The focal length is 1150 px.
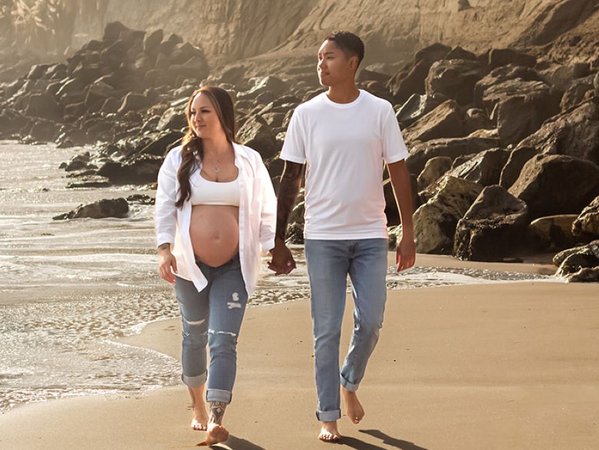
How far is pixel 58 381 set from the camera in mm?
5634

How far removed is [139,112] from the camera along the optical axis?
25.9 meters

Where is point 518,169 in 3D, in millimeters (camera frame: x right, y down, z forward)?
(2182, -560, 11522)

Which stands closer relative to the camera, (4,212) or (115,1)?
(4,212)

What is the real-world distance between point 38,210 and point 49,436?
9467mm

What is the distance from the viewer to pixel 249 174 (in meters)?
4.66

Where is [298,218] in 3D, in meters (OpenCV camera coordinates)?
(-0.02, -0.07, 11.82)

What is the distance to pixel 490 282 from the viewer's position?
28.6 ft

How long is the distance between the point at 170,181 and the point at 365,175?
31.2 inches

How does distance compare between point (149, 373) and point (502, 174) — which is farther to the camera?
point (502, 174)

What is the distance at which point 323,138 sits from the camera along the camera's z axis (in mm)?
4593

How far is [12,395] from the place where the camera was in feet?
17.5

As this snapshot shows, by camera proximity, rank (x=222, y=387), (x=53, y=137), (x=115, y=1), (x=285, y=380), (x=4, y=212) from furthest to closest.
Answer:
(x=115, y=1)
(x=53, y=137)
(x=4, y=212)
(x=285, y=380)
(x=222, y=387)

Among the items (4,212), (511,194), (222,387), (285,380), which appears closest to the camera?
(222,387)

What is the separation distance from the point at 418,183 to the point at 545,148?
1492 millimetres

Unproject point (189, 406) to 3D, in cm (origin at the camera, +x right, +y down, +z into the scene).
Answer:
(-50, 81, 516)

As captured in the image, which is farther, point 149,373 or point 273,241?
point 149,373

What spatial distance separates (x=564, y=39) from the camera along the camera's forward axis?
20474mm

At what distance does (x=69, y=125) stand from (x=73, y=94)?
2.76 m

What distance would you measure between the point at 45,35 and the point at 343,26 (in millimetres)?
23759

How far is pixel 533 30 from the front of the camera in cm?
2148

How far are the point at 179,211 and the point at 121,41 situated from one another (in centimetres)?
2756

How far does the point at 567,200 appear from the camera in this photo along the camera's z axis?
10.7m
